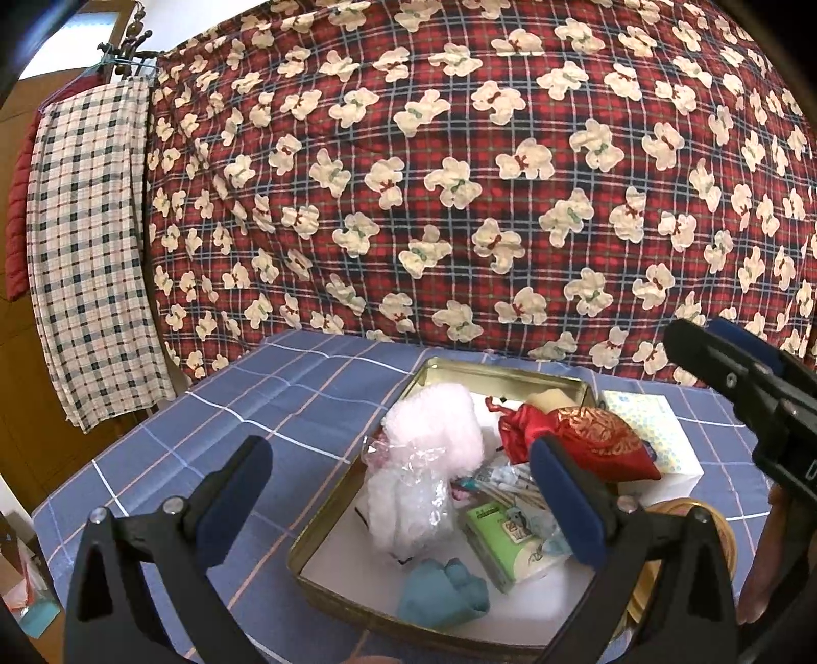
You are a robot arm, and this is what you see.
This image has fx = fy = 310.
the fluffy pink puff width across (m) ... 0.064
viewer distance to the gold tin tray at column 483, row 379 (m) ... 0.361
the gold tin tray at column 483, row 379 / the fluffy pink puff at column 432, row 429 distance (m) ... 0.172
